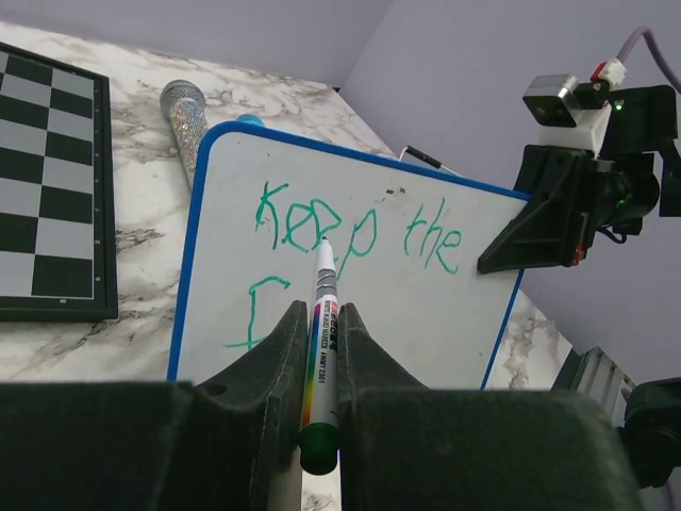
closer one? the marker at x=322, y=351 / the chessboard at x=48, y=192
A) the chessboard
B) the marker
B
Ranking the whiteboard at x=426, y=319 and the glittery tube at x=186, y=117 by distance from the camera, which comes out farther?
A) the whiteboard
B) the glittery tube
B
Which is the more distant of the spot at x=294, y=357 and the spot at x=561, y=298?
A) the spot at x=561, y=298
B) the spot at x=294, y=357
A
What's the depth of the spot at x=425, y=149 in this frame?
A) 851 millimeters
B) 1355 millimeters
A
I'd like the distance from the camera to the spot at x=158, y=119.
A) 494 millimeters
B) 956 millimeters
A
